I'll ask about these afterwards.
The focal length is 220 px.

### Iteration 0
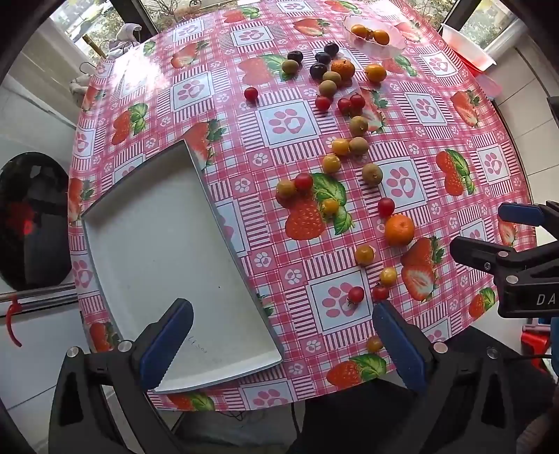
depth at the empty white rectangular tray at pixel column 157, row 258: 25cm

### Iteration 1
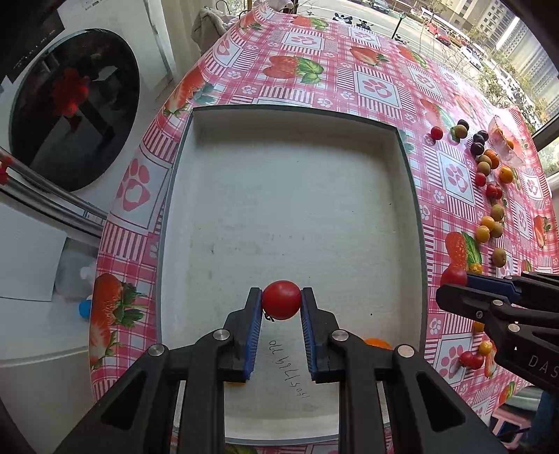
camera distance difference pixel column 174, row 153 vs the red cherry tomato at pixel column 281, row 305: 8cm
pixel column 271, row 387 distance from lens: 15cm
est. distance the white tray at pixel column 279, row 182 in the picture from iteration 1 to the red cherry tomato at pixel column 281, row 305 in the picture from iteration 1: 12cm

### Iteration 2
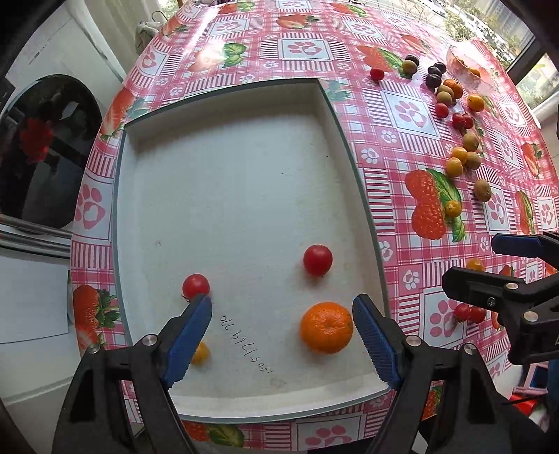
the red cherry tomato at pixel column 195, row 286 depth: 15cm

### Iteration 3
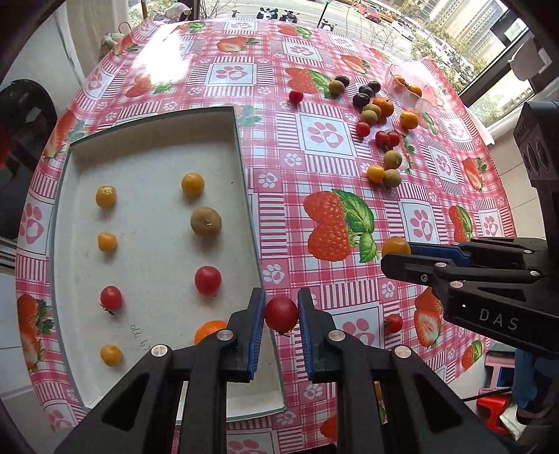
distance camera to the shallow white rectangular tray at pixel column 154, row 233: 18cm
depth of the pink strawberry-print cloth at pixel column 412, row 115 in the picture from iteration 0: 26cm
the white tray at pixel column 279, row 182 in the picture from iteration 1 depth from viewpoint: 19cm
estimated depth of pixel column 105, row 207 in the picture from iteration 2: 17cm
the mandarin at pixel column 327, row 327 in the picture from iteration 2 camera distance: 14cm
